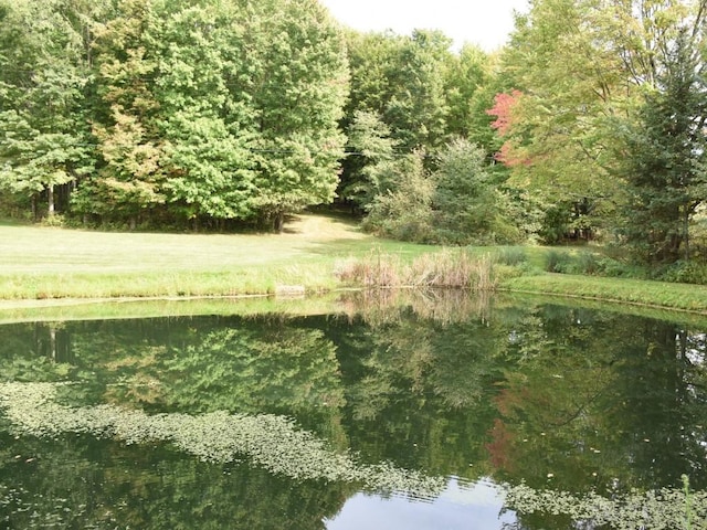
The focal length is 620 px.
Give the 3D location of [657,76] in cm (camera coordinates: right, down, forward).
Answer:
(896, -555, 1833)

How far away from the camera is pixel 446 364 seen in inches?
448

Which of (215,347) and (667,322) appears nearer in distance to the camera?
(215,347)

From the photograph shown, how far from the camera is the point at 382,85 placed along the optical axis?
140ft

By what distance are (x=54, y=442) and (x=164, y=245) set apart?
66.6 feet

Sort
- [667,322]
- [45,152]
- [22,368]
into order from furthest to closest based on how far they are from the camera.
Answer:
[45,152], [667,322], [22,368]

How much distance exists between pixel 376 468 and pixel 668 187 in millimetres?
14359

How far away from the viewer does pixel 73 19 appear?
1438 inches

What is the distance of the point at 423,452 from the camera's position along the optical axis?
23.3ft

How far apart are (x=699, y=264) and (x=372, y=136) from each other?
24.9 m

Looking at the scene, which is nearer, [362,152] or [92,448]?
[92,448]

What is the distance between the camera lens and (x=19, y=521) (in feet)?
17.5

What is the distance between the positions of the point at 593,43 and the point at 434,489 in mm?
18492

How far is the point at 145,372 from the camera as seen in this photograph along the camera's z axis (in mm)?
10555

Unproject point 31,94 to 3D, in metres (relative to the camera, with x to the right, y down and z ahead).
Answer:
(-17.43, -9.24, 33.69)

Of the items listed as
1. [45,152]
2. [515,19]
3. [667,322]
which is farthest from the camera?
[45,152]

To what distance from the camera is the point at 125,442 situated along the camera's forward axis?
23.9 feet

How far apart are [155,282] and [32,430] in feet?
33.7

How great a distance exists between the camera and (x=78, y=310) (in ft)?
51.5

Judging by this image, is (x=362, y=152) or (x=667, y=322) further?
(x=362, y=152)

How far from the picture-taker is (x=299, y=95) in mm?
34031

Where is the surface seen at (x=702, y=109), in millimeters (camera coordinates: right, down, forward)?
(9843, -4383, 17578)

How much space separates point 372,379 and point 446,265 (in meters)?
10.8
